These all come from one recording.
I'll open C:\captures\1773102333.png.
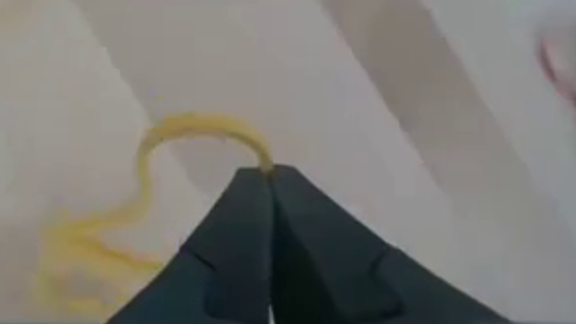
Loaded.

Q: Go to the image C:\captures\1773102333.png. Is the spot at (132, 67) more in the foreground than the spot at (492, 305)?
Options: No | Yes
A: Yes
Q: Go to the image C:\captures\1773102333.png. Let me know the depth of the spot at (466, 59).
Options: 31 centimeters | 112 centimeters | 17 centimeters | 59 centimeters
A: 31 centimeters
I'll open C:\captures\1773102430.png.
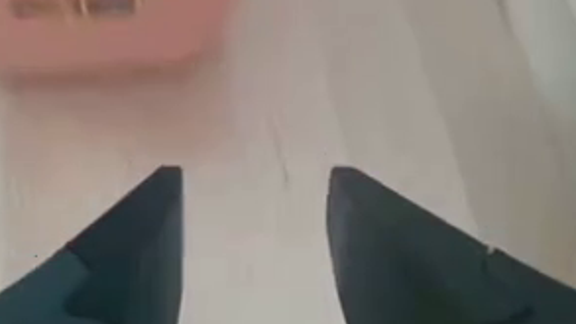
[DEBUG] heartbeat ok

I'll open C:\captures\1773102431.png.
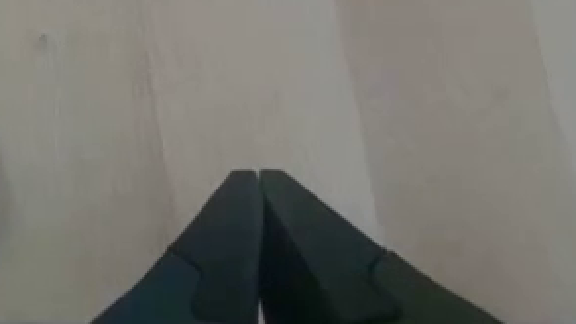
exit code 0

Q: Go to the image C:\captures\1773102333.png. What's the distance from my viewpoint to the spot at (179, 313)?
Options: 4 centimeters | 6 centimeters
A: 6 centimeters
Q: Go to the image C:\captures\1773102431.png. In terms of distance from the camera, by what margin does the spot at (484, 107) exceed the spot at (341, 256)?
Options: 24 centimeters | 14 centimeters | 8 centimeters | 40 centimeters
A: 8 centimeters
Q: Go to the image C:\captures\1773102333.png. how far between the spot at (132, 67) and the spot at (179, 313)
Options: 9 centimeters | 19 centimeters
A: 19 centimeters
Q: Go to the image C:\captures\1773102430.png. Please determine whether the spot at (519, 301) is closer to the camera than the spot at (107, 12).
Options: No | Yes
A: Yes
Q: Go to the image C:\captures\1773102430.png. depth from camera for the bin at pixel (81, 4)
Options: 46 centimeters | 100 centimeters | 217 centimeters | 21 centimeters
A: 21 centimeters
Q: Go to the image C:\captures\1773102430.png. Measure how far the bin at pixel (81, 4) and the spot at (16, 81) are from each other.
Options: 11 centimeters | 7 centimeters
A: 7 centimeters
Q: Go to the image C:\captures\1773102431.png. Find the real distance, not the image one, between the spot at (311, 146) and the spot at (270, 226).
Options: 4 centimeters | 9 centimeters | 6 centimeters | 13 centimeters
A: 6 centimeters
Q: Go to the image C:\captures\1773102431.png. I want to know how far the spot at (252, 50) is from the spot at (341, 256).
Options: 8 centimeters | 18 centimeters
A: 8 centimeters
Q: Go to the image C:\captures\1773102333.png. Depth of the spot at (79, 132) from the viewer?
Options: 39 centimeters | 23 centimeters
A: 23 centimeters
